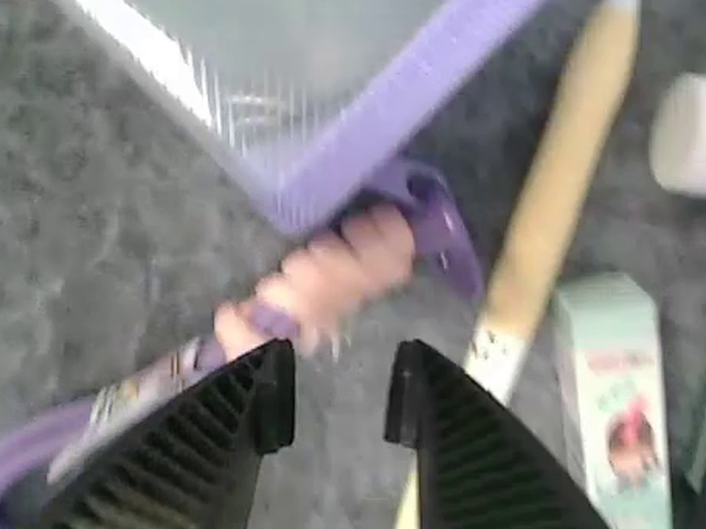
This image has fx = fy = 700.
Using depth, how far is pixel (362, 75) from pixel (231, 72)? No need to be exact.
Approximately 3 centimetres.
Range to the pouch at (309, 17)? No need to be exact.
Approximately 14 centimetres.
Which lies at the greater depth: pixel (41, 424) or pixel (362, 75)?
Pixel (41, 424).
